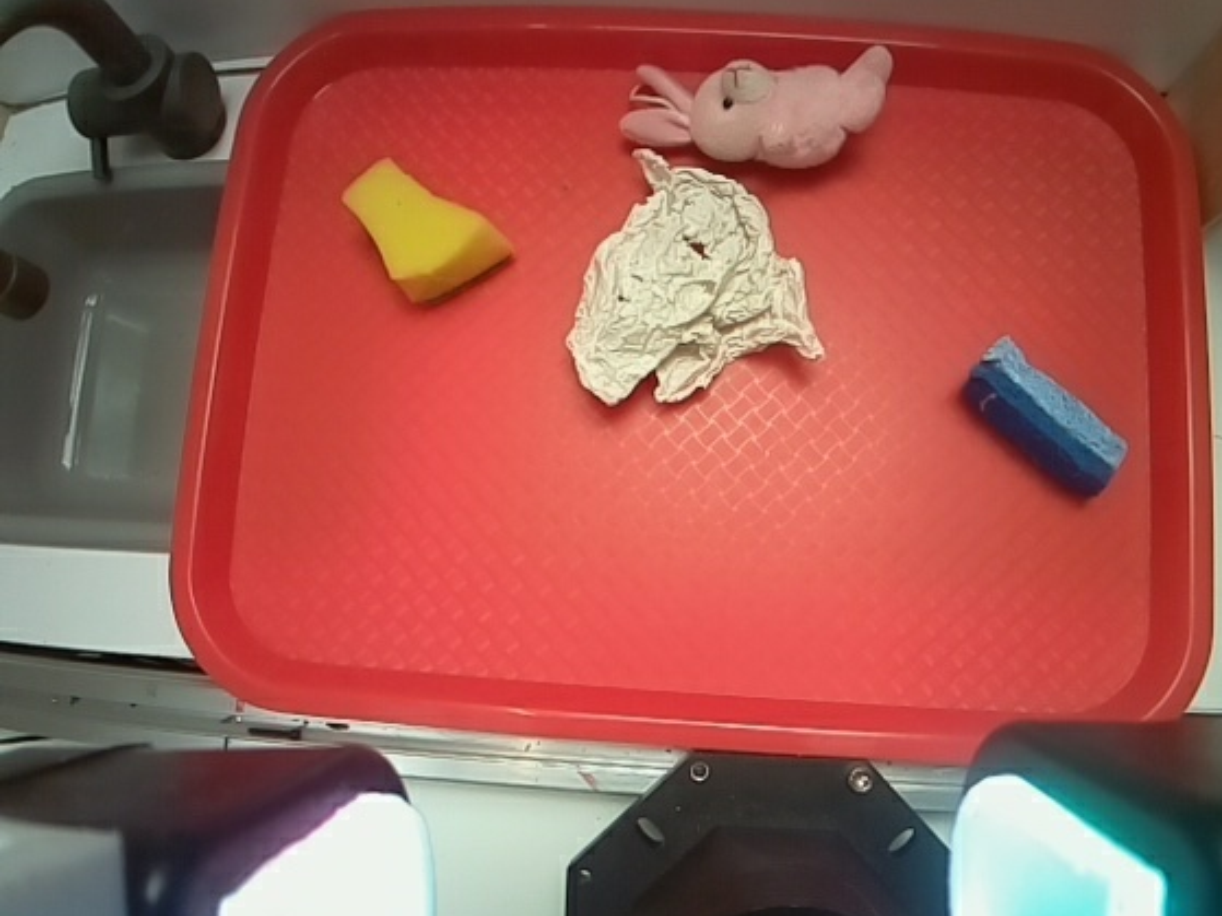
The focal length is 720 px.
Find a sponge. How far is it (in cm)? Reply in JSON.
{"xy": [1021, 403], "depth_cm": 27.0}
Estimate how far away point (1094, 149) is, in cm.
29.7
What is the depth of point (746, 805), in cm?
26.8
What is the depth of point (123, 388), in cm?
33.1
